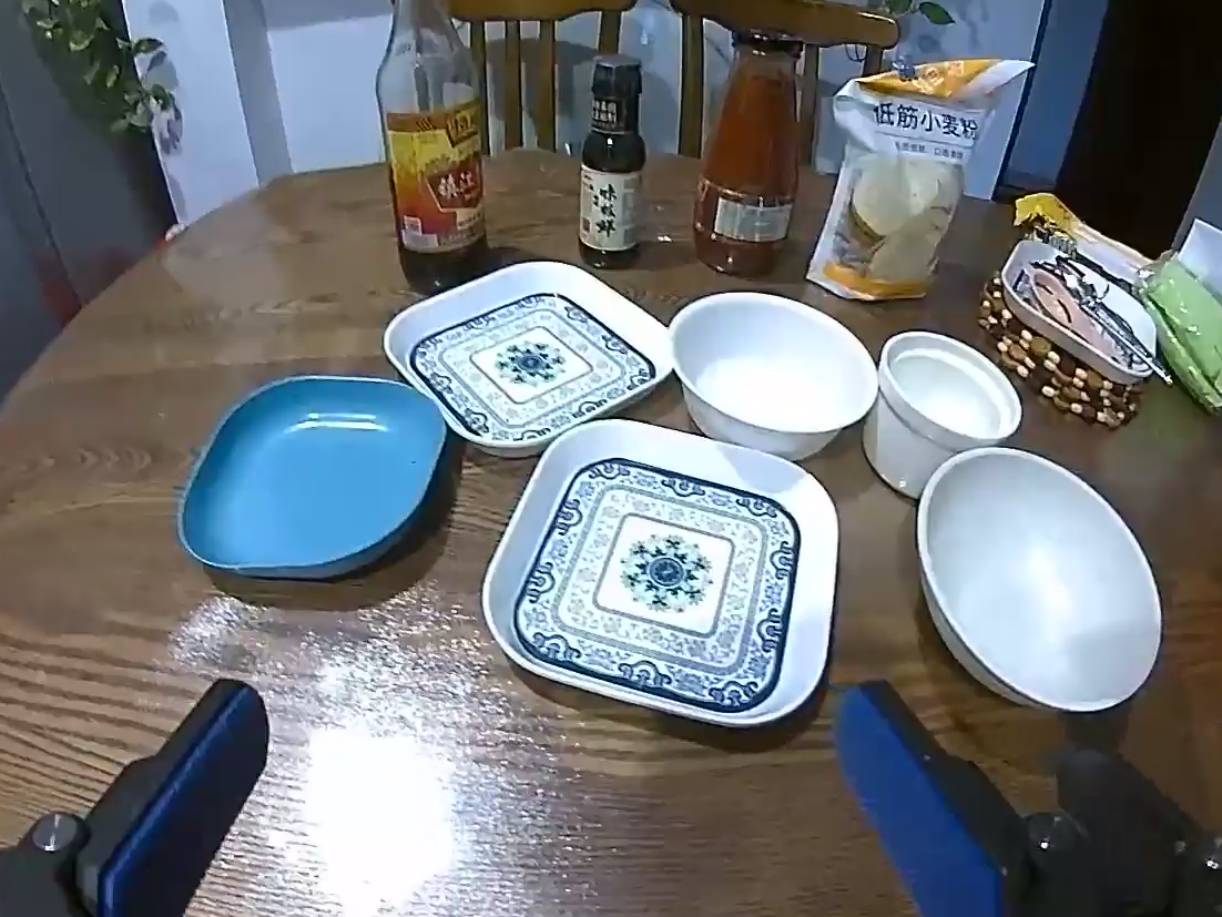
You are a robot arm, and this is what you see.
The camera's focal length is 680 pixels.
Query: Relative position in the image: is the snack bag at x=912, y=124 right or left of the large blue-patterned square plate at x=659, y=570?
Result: Right.
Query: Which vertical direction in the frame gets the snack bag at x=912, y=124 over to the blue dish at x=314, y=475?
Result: Down.
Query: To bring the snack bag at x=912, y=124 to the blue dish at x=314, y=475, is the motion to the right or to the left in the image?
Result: Left.
